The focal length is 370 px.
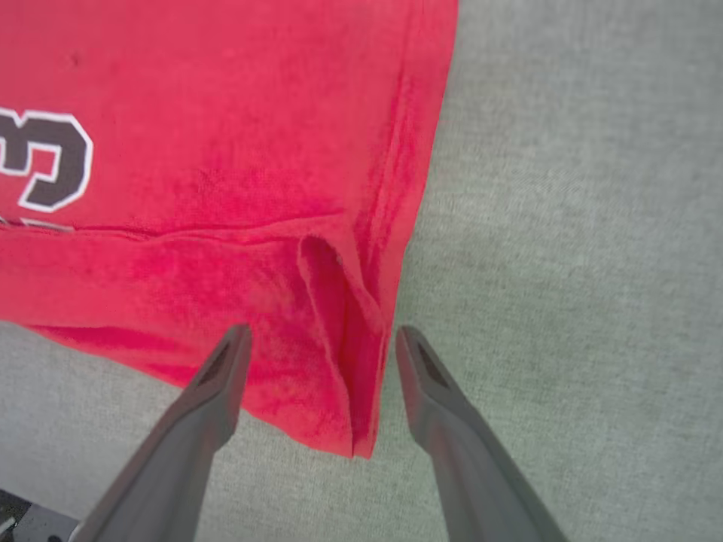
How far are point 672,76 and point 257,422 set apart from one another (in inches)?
8.09

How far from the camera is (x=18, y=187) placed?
0.15 metres

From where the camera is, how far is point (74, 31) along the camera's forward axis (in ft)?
0.47

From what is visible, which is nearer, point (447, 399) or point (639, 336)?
point (447, 399)

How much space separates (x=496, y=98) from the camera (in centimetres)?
14.2

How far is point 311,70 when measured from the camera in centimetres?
13.6

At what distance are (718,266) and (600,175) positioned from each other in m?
0.05

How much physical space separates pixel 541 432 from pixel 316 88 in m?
0.15

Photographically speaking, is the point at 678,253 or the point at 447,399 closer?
the point at 447,399

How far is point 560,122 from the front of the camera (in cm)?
14.1

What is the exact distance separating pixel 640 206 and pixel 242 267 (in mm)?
143

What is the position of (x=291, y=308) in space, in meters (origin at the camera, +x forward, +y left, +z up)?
(0.136, 0.026, -0.014)

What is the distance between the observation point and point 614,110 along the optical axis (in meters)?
0.14

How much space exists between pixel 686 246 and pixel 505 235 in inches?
2.42

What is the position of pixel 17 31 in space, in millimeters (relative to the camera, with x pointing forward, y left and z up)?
(146, 156, 110)

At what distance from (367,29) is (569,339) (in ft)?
0.44

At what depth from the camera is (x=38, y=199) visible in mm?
145

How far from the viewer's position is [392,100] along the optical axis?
0.14m

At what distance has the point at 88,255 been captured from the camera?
5.54 inches

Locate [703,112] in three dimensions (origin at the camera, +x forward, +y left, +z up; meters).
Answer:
(0.141, -0.122, 0.057)

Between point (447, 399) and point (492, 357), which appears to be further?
point (492, 357)
